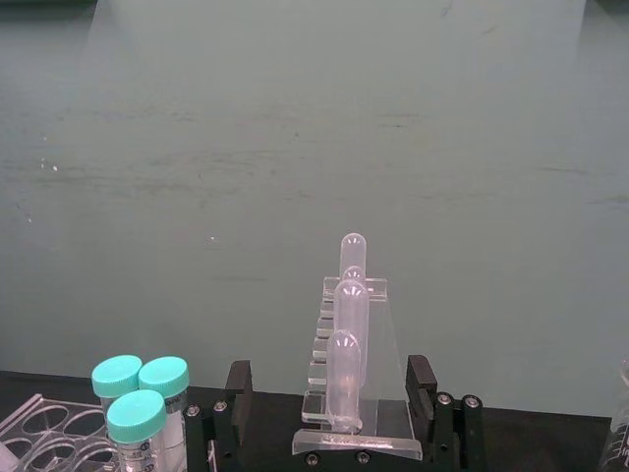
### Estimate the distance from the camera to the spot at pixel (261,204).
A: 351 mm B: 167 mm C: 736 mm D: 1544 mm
C

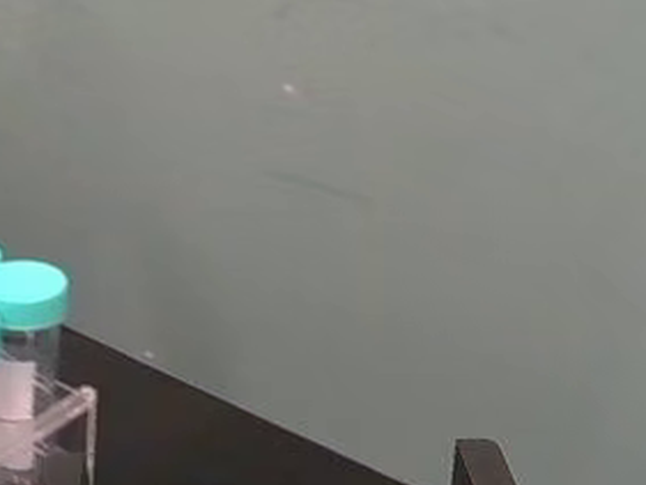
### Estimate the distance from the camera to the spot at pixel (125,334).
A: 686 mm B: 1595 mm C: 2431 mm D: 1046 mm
D

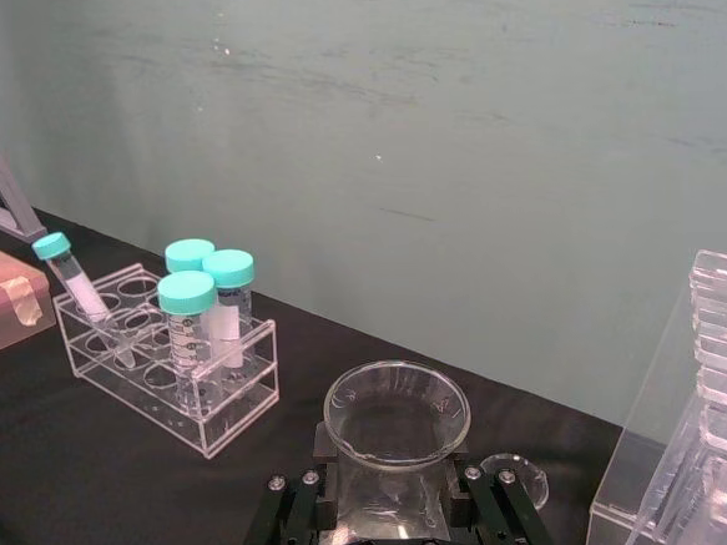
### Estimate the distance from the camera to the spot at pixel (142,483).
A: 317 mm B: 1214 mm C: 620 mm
A

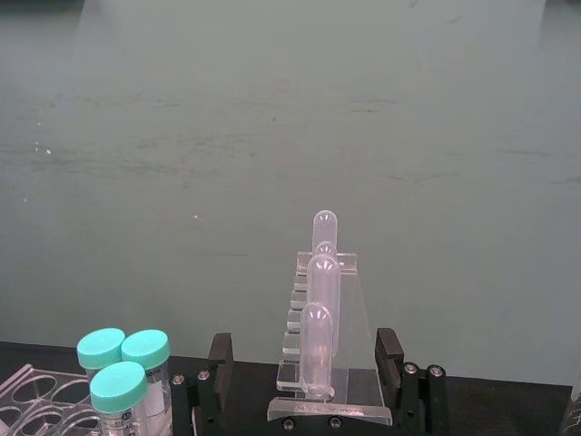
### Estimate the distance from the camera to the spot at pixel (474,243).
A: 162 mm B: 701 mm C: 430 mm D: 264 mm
B

